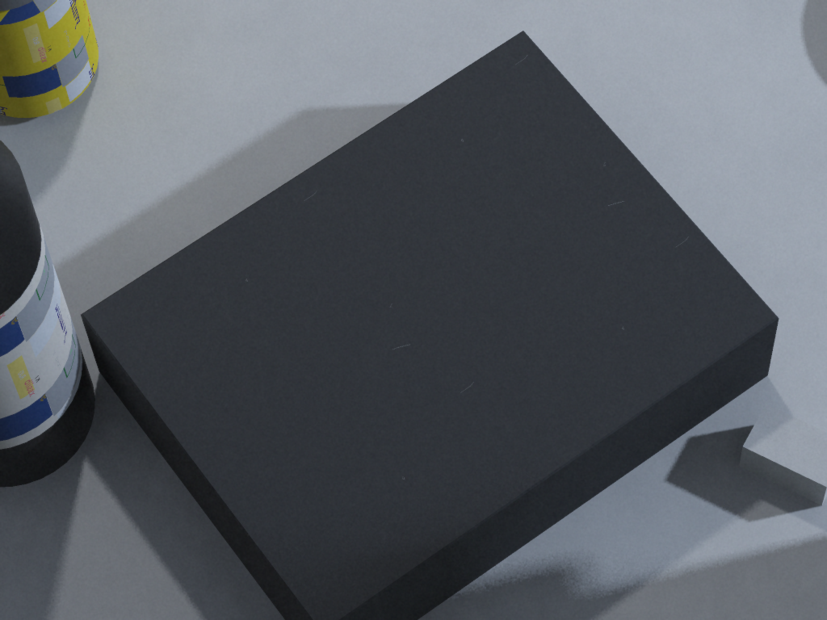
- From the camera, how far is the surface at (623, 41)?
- 126.7 cm.
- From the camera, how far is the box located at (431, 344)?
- 113.6 cm.
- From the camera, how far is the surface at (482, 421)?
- 112.0 cm.
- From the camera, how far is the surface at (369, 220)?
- 116.3 cm.
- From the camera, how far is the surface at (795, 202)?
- 122.6 cm.
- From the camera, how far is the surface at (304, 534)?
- 110.0 cm.
